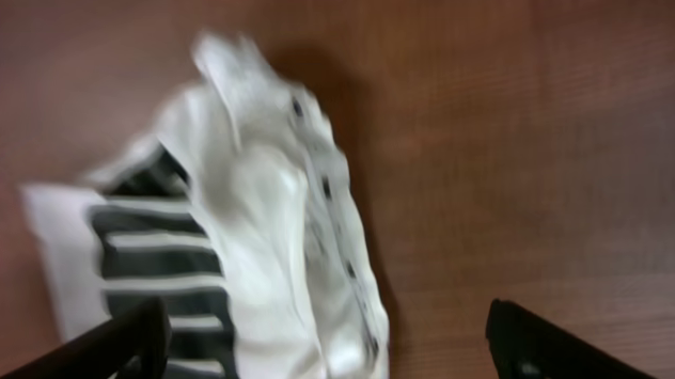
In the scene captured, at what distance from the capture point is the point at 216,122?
7.36 inches

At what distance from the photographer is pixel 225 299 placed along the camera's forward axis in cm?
21.7

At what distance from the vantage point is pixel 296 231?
0.19 meters

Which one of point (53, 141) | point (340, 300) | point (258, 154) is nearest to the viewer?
point (258, 154)

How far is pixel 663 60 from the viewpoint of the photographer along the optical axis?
17.7 cm

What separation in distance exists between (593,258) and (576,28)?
0.13m

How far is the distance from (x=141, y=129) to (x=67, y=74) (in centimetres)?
7.7

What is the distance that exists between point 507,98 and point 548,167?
4.5 cm

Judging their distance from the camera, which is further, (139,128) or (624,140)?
(139,128)

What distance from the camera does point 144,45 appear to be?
0.800 ft

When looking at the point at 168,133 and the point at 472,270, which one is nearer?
the point at 168,133

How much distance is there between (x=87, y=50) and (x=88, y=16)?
0.95 inches

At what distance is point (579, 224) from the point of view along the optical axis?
0.20 metres

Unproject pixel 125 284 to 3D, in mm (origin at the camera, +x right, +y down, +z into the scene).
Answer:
(-139, 62, 224)

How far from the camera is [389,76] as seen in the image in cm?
20.9

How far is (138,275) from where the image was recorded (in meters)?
0.22

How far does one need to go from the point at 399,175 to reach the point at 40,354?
370mm

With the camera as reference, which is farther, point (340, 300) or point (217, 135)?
point (340, 300)

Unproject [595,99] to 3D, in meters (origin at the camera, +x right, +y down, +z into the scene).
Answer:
(0.140, -0.049, 0.187)

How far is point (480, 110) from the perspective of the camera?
0.659 ft

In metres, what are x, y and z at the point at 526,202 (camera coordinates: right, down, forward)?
(0.111, 0.007, 0.203)

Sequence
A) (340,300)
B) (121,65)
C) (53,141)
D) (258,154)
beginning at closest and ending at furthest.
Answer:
(258,154) < (340,300) < (121,65) < (53,141)

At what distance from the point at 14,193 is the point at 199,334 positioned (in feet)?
0.73
